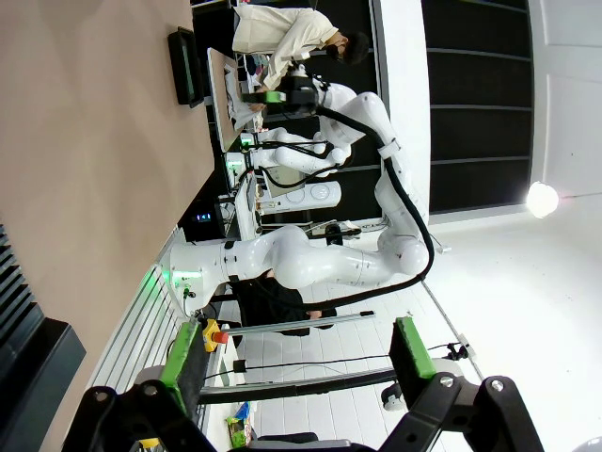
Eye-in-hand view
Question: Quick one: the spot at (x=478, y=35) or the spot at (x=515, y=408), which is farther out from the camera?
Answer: I'd go with the spot at (x=478, y=35).

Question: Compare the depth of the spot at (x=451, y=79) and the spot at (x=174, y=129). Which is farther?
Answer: The spot at (x=451, y=79).

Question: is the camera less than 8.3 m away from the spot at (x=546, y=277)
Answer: Yes

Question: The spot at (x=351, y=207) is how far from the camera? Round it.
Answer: The camera is 5.3 m from the spot at (x=351, y=207).

